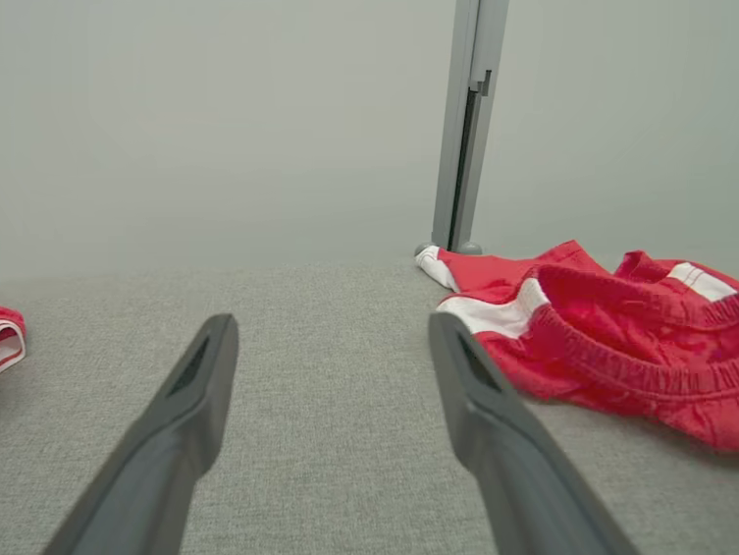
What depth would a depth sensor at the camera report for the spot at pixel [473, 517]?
around 0.209 m
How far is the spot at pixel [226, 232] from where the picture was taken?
around 0.743 m
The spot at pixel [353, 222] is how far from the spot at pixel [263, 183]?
around 0.151 m
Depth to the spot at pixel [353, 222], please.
around 0.763 m
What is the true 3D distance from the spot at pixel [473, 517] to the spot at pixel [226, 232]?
around 0.623 m
